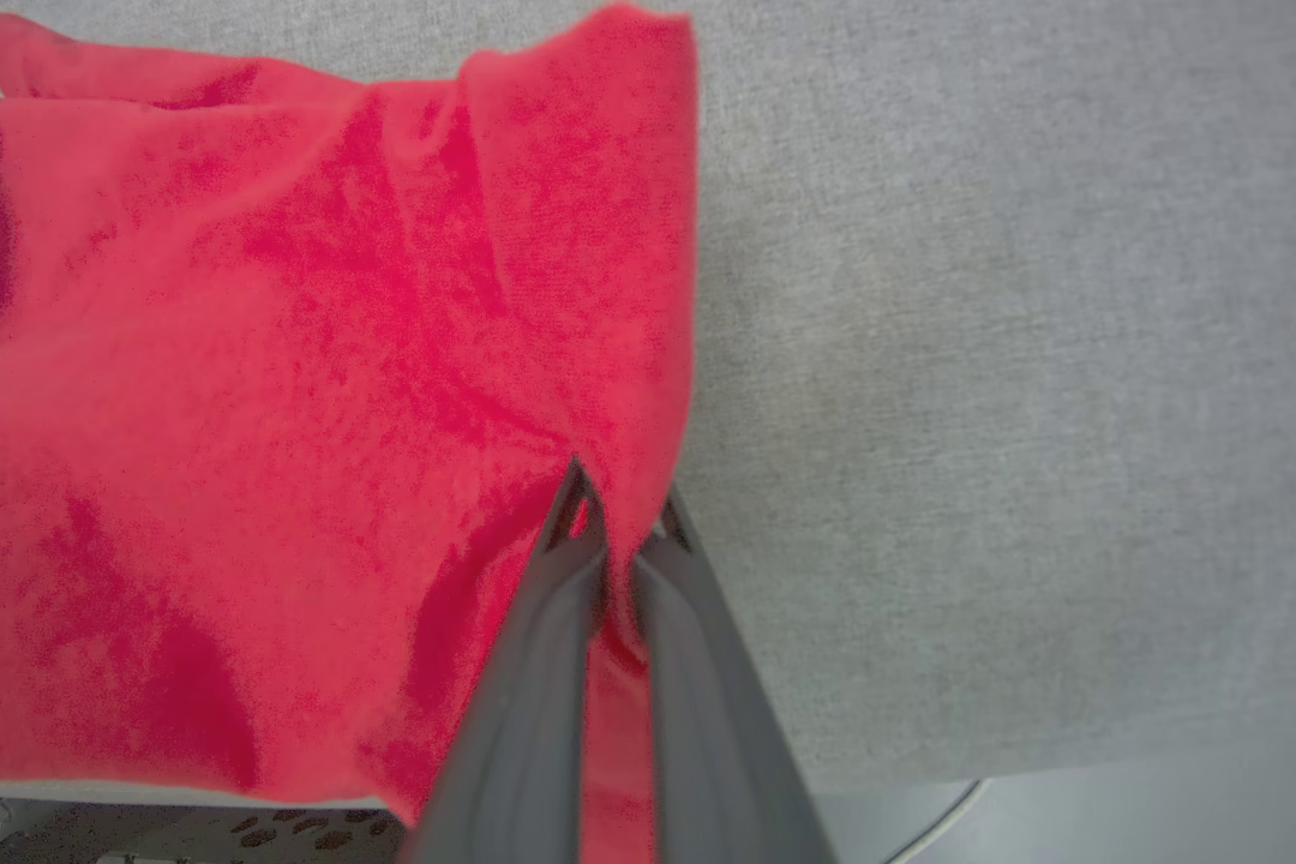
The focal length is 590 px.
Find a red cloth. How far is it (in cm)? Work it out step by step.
Location: (291, 295)
Edge pixels: (292, 65), (292, 799)
Size in pixels = 799 − 65 = 734 px
Actual size ≈ 18.0 cm
Distance = focal length × actual size / size in pixels = 590 × 18.0 / 734 = 14.5 cm
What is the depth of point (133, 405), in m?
0.137
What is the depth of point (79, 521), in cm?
14.0
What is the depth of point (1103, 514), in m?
0.135
